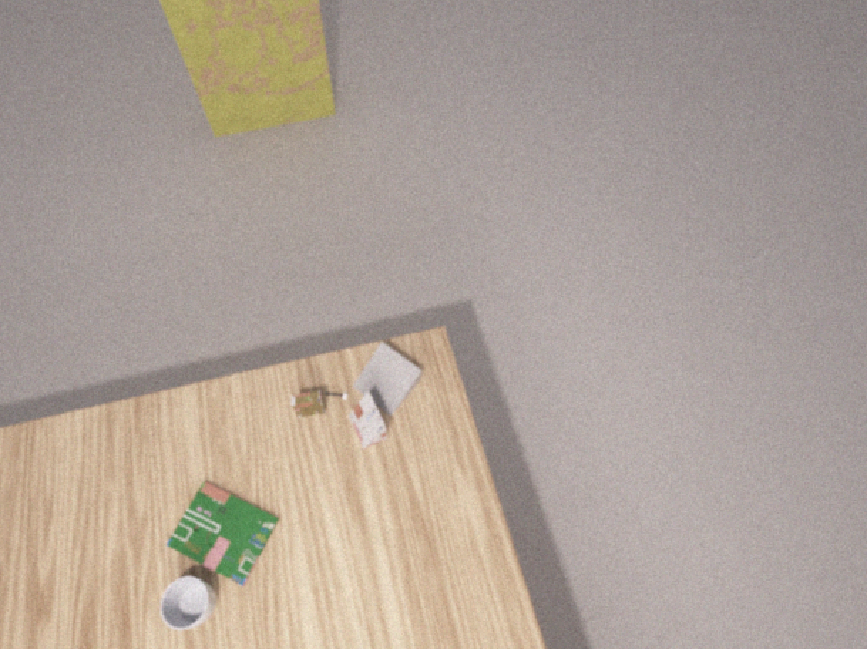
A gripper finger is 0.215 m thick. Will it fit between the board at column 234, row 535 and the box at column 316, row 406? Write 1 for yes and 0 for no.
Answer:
0
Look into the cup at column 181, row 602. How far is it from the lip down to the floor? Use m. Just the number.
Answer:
0.051
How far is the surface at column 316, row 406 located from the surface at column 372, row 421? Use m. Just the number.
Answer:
0.090
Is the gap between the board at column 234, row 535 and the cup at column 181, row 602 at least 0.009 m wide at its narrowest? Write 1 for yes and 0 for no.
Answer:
1
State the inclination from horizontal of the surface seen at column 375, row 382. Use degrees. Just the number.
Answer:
29
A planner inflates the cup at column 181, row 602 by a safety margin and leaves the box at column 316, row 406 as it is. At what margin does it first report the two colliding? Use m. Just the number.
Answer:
0.256
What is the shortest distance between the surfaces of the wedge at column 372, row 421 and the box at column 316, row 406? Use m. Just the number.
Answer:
0.036
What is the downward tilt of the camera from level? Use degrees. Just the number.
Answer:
64
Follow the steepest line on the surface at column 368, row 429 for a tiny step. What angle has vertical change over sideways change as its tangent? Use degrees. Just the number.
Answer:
61
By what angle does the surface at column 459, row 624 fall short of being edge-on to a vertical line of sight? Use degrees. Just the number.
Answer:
90
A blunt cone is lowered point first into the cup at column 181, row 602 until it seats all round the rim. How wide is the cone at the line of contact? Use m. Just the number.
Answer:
0.058
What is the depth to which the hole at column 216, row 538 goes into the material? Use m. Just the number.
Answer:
0.004
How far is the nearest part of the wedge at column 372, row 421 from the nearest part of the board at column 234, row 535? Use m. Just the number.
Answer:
0.157
